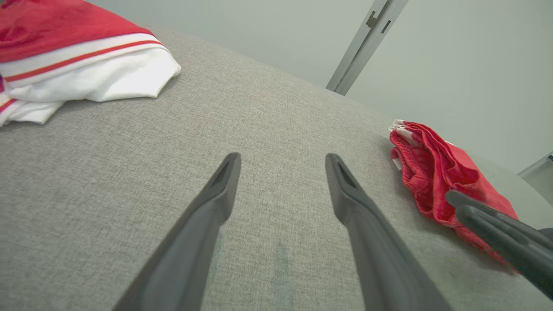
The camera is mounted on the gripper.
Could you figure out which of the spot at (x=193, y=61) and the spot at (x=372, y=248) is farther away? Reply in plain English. Comparing the spot at (x=372, y=248) and the spot at (x=193, y=61), the more distant object is the spot at (x=193, y=61).
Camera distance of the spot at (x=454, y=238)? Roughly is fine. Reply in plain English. The range from the camera to the spot at (x=454, y=238) is 22 cm.
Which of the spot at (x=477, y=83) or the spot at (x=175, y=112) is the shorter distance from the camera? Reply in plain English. Comparing the spot at (x=477, y=83) with the spot at (x=175, y=112), the nearer to the camera is the spot at (x=175, y=112).
